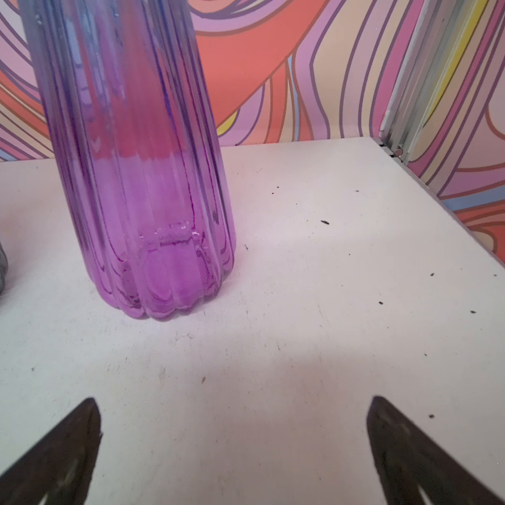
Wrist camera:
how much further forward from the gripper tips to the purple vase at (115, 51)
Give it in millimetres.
I'd say 79 millimetres.
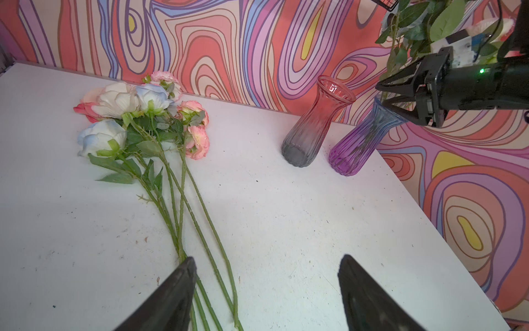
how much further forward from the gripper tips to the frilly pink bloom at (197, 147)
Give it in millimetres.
I'd say 316 millimetres.
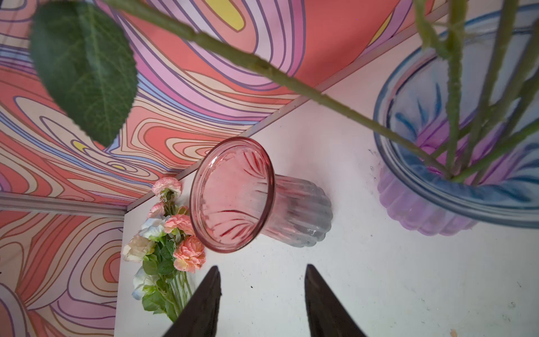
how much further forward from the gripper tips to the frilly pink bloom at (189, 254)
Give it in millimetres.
I'd say 233 millimetres.
